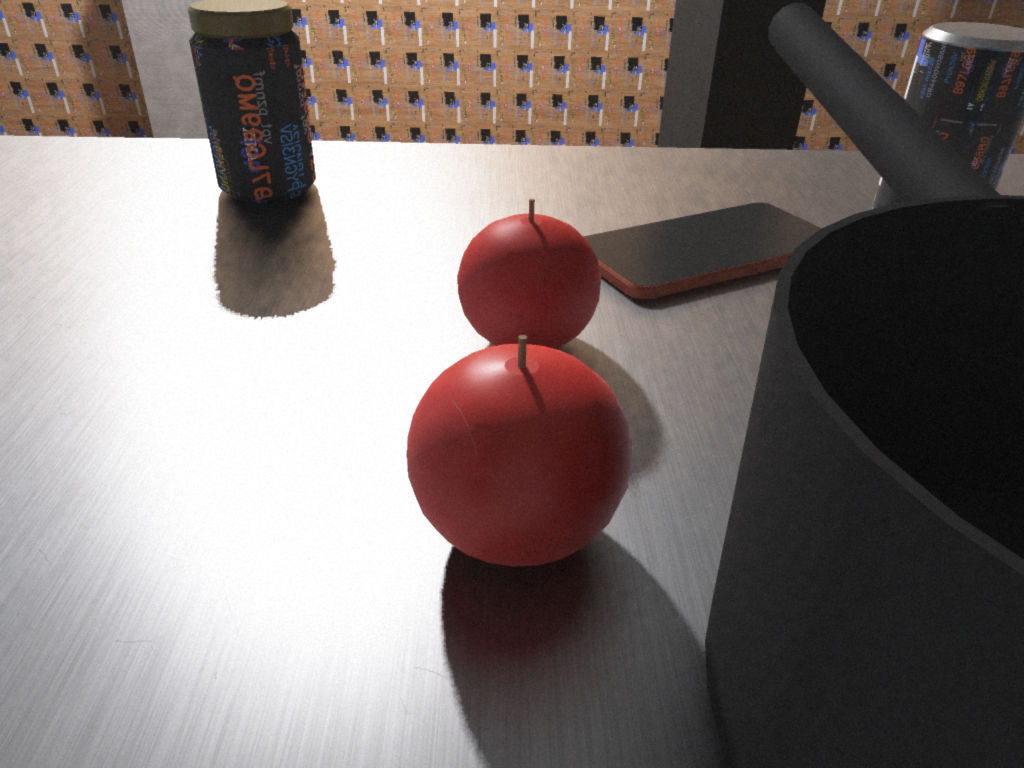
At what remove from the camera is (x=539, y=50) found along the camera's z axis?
10.308ft

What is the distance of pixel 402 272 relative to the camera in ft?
1.455

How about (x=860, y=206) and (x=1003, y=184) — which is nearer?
(x=860, y=206)

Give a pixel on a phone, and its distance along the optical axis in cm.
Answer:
(698,249), 45.9 cm

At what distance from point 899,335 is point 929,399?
34 millimetres

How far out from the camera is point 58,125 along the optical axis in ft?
10.888

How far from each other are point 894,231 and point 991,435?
100 mm

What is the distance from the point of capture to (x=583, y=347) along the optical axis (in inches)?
14.92

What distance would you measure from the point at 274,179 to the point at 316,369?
216 mm

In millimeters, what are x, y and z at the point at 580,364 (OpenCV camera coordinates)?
(22, -6, 248)

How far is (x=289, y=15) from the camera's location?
48.7cm

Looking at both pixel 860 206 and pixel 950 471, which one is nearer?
pixel 950 471

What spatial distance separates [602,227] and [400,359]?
0.655 feet

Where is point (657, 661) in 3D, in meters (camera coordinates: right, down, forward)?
(0.043, 0.082, 0.230)

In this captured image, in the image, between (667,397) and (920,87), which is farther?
(920,87)

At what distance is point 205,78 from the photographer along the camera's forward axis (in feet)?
1.589

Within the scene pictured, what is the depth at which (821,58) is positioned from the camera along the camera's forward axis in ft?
1.043

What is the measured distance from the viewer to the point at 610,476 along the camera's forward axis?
0.762 ft
